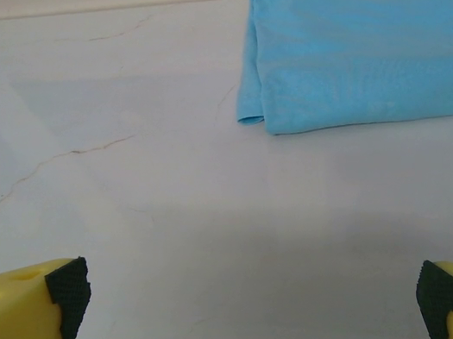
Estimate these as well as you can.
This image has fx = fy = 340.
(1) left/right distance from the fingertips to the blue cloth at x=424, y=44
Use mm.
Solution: right by 132
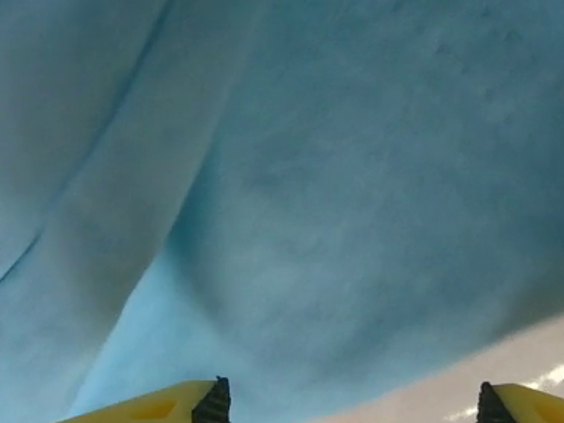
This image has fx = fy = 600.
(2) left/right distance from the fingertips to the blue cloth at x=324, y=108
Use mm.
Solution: left by 5
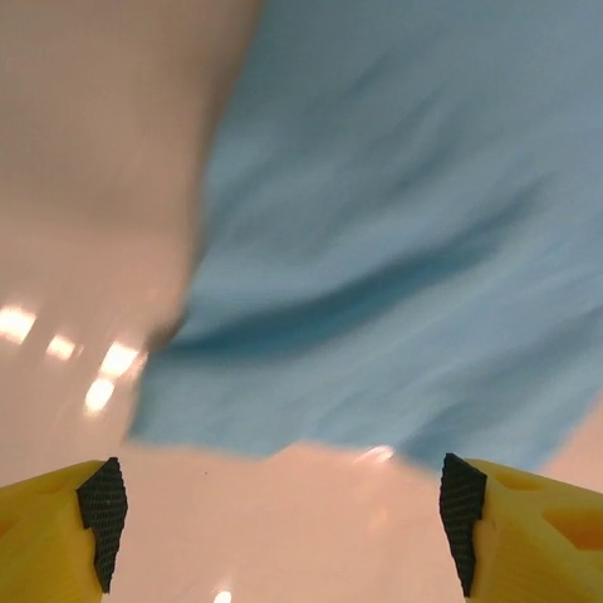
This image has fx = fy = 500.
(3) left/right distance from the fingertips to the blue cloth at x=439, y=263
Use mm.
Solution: right by 51
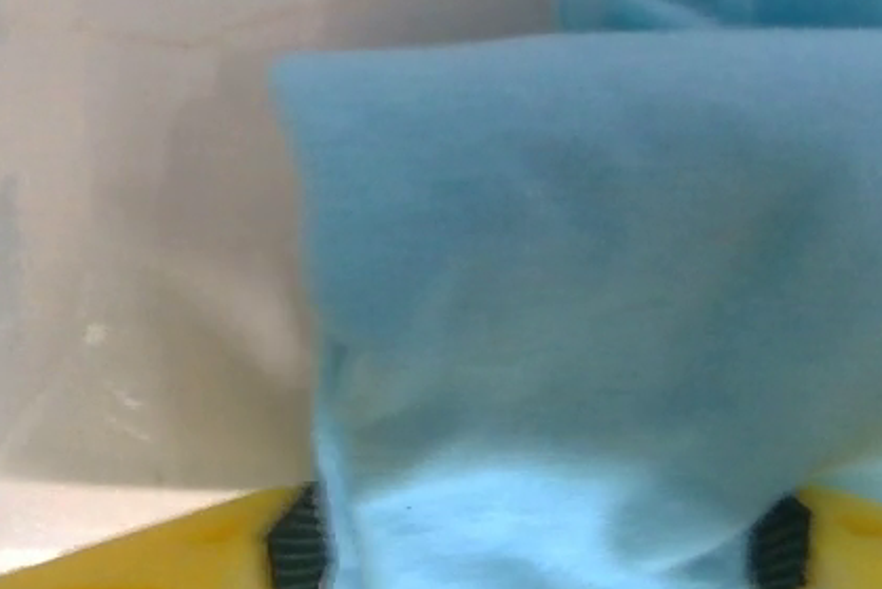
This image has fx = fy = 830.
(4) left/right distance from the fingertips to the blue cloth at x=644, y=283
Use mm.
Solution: right by 11
